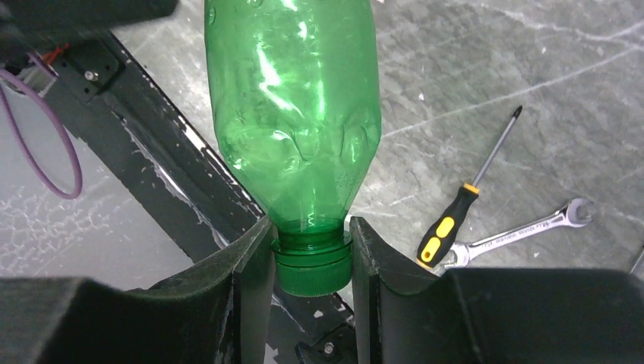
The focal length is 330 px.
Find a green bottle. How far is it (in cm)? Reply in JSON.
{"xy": [292, 47], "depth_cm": 11.3}
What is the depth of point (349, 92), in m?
0.121
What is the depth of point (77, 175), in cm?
42.1
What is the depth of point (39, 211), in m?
0.435
